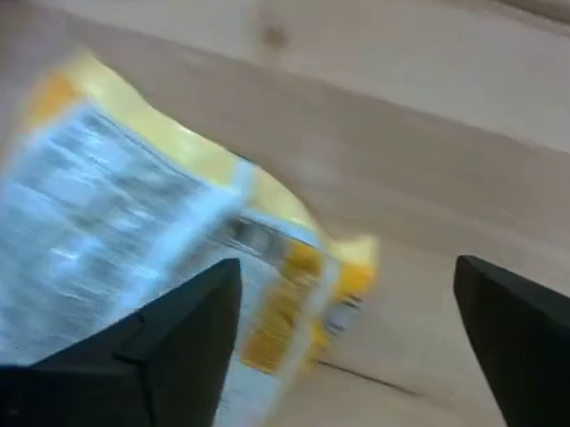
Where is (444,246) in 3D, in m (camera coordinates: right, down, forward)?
(0.054, 0.011, 0.136)

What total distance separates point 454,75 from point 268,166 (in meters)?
0.068

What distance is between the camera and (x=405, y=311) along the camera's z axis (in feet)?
0.467

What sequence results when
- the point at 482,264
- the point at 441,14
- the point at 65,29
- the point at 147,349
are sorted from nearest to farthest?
the point at 147,349
the point at 482,264
the point at 441,14
the point at 65,29

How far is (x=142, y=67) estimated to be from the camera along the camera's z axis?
0.146 m

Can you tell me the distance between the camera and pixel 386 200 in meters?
0.138

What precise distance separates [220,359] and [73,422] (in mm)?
46

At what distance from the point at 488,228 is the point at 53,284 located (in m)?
0.135

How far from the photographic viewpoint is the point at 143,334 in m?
0.068

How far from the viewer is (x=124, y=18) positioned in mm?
144

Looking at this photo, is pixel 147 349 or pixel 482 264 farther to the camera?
pixel 482 264

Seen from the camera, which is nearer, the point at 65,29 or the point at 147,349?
the point at 147,349

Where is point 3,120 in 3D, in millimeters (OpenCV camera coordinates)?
(-103, -34, 159)

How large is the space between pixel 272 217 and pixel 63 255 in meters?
0.060

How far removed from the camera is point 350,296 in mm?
129

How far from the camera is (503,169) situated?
12.9 cm

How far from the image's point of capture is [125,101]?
140 millimetres
